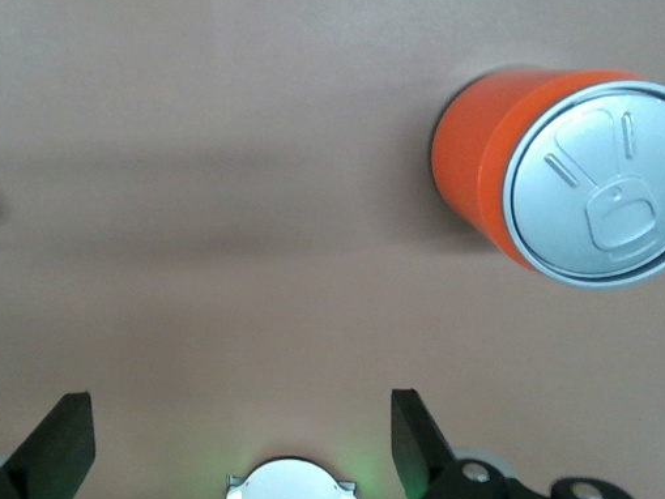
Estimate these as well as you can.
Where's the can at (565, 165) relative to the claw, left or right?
Right.
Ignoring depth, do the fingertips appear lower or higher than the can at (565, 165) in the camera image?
Lower.
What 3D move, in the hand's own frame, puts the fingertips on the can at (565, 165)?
23.6 cm right / 7.1 cm up / 23.2 cm forward.
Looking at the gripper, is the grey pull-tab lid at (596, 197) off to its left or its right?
Right.
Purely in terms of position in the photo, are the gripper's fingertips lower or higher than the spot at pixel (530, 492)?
Higher.
